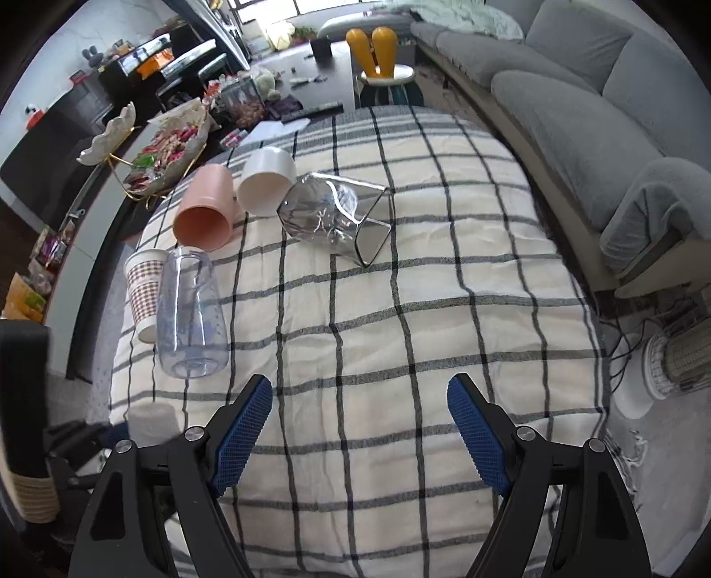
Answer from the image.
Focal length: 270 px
What is the distance between the camera and the spot at (546, 316), in centimetres? Leave out the unit.
=> 20.1
please estimate depth for the spot at (340, 96)
Measure in centimetres. Leave out the unit.
=> 58.0
How far is the spot at (340, 96) located from the spot at (330, 282), in centimetres? Leave out the unit.
=> 63.4
Need depth of the spot at (272, 460) from the camera. Measure in centimetres. Leave out the unit.
=> 19.7
Estimate, in the real 3D scene, the distance from the spot at (333, 499) to the spot at (537, 228). Measure in centimetres. Leave out the unit.
=> 32.1
